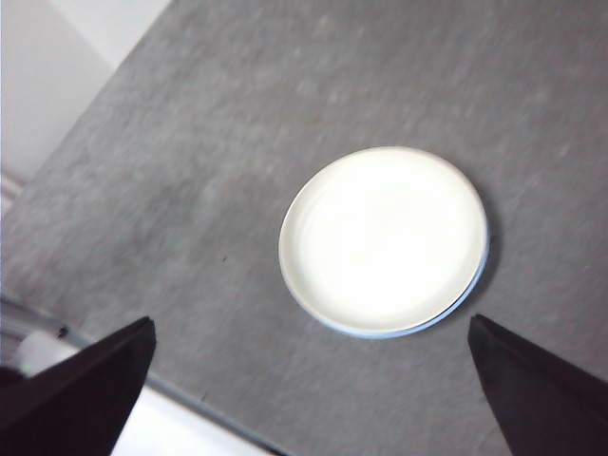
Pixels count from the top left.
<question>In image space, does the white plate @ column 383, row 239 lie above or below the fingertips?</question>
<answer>above</answer>
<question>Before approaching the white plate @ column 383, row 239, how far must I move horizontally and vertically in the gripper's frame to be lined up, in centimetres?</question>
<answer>7 to the right and 10 down</answer>
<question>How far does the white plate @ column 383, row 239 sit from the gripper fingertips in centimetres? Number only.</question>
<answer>33</answer>
